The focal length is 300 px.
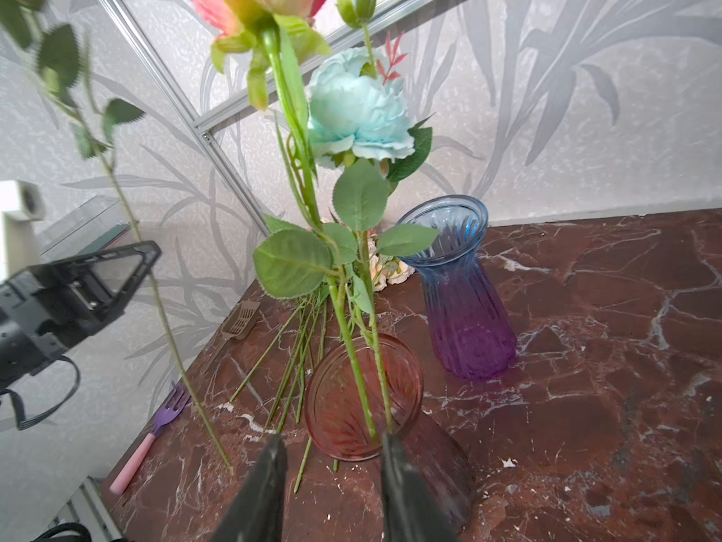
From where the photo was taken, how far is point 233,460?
49.4cm

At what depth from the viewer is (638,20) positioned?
414mm

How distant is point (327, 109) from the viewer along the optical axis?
0.586 feet

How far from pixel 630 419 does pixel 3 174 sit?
1011 mm

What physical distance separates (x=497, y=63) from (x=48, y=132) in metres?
0.841

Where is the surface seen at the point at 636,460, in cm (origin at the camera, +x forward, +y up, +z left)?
(32.6, -17.2, -26.5)

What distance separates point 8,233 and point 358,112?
0.295 metres

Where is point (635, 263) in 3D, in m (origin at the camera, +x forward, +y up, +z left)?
(0.466, 0.009, -0.374)

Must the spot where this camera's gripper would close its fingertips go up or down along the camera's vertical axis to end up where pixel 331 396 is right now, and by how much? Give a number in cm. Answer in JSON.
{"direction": "down", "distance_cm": 5.0}

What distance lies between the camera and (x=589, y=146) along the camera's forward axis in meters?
0.522

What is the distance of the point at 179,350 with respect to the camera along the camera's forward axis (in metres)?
0.770

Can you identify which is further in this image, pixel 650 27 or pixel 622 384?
pixel 650 27

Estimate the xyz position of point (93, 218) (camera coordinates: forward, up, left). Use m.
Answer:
(0.613, 0.109, 0.593)

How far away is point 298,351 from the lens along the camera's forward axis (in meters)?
0.602

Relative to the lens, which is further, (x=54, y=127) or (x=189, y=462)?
(x=54, y=127)

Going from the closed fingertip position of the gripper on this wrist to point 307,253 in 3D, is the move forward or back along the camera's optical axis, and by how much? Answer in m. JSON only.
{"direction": "forward", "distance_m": 0.063}

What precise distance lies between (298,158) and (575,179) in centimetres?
56.8

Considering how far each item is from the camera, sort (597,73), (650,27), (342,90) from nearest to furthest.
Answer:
(342,90) → (650,27) → (597,73)

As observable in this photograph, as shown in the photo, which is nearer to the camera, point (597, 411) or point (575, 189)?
point (597, 411)

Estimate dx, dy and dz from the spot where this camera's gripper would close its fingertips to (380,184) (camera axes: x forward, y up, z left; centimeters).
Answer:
(10.2, 10.2, -2.3)

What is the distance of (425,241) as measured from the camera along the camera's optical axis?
0.712 ft

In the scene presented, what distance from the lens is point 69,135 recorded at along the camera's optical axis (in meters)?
0.581

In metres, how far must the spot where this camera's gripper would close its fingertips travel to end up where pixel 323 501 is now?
0.388

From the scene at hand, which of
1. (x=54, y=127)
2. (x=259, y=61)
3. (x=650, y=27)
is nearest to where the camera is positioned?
(x=259, y=61)

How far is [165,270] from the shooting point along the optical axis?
0.741 metres

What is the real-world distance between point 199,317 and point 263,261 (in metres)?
0.806

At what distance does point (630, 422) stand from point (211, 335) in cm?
87.1
